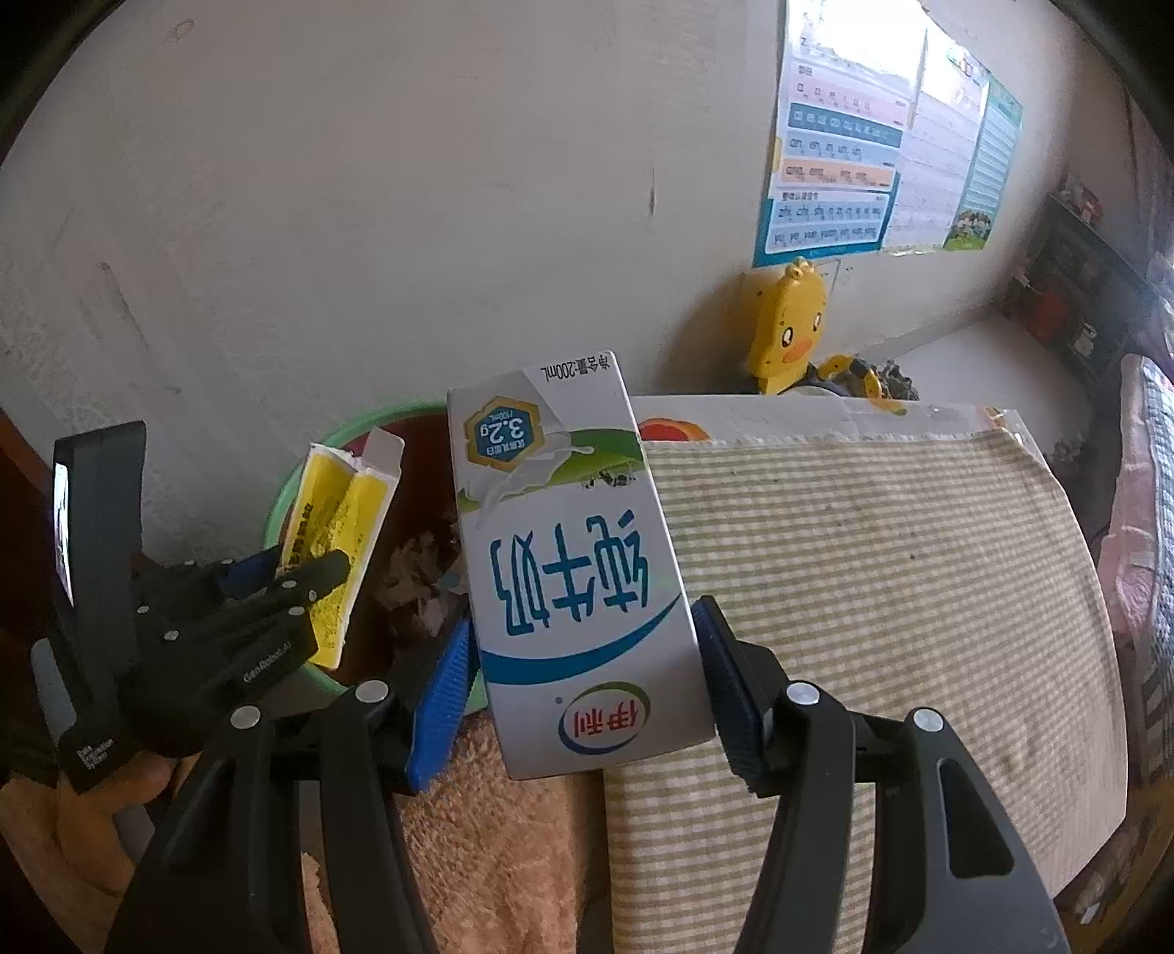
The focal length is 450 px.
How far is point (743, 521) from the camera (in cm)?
30.8
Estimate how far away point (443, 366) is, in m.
0.519
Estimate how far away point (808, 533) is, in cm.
30.0
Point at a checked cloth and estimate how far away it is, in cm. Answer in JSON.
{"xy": [866, 557], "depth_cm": 28.5}
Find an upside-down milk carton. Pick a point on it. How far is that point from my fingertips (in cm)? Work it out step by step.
Where the fingertips would meet: pixel (591, 620), depth ≈ 12.9 cm
Upside-down milk carton: pixel (573, 579), depth ≈ 10.4 cm
Forward = object depth - fingertip depth = 10.4 - 12.9 = -2.5 cm
Right of the fingertips ≈ -0.4 cm
Down from the fingertips ≈ -1.7 cm
Total distance = √(forward² + right² + down²) = √((-2.5)² + (-0.4)² + (-1.7)²) = 3.0 cm
